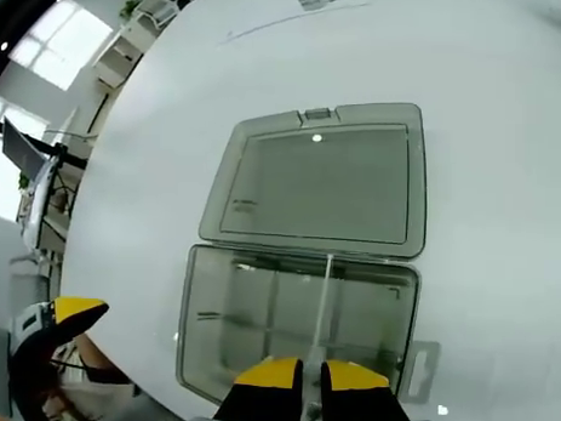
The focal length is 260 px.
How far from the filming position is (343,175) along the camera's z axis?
0.178 metres

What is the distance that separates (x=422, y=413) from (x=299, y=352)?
10.6 centimetres

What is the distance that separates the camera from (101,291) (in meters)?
0.349

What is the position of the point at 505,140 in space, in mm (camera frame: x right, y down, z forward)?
(182, -68, 146)

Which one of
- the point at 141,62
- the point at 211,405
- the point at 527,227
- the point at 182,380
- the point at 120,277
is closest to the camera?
the point at 527,227

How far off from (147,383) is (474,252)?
1.252 feet

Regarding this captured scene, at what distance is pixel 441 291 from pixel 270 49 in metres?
0.365

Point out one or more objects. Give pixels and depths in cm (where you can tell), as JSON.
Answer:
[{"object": "open plastic box", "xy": [196, 314], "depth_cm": 18.8}, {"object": "clear divider", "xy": [324, 301]}]

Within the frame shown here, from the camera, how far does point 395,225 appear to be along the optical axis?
144mm

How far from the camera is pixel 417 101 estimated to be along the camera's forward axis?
195 mm

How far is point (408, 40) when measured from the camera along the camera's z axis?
0.730 feet

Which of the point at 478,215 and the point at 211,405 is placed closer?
the point at 478,215

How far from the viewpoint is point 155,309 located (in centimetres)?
26.3

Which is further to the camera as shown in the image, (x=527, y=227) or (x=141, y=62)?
(x=141, y=62)

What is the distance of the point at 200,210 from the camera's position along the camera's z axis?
0.269 metres

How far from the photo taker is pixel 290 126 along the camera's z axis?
21.4 centimetres

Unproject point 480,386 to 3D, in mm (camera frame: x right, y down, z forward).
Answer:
(135, 117, 103)

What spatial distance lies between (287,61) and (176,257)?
0.895 ft
